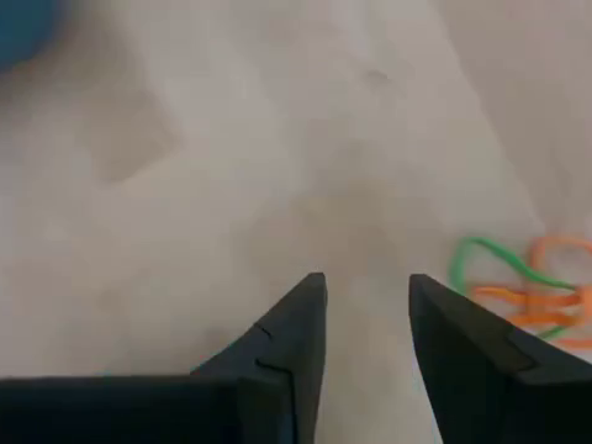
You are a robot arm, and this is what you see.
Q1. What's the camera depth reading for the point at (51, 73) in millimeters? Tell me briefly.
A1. Its depth is about 211 mm.

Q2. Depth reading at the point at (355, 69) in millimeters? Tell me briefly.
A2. The camera is 198 mm from the point at (355, 69).

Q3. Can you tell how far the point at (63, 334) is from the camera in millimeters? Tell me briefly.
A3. The depth is 221 mm.

